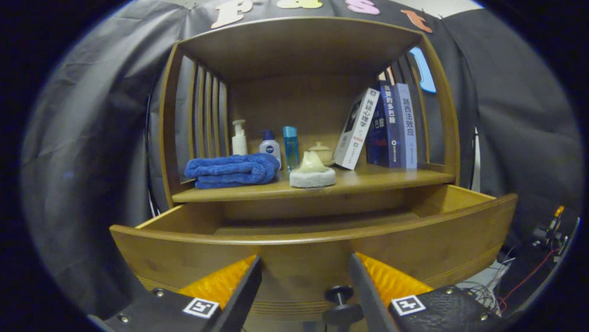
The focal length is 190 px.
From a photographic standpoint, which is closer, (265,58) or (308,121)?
(265,58)

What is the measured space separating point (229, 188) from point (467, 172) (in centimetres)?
114.6

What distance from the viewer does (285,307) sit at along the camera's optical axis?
0.14 m

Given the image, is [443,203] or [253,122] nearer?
[443,203]

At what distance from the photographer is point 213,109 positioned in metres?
0.50

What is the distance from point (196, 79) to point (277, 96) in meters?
0.30

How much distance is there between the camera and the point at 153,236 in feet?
0.47

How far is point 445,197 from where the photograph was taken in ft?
0.92

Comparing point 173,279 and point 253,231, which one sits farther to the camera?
point 253,231

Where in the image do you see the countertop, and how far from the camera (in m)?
(373, 180), 0.309 m

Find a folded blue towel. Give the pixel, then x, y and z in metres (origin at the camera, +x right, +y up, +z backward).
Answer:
(232,171), at (-0.112, -0.009, -0.336)

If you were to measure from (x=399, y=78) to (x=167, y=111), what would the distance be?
56.5 centimetres

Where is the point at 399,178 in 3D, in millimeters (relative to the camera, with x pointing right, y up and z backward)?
(186, -23, -305)

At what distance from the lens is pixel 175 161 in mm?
312

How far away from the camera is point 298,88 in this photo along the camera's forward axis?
61.6 centimetres

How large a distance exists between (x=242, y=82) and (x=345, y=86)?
361mm

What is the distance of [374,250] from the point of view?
0.441ft

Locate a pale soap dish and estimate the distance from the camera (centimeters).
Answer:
[312,174], 28.6 centimeters

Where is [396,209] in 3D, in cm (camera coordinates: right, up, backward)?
(26.7, -12.4, -44.0)

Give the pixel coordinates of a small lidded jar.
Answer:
(322,152)

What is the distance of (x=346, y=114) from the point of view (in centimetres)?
61.8
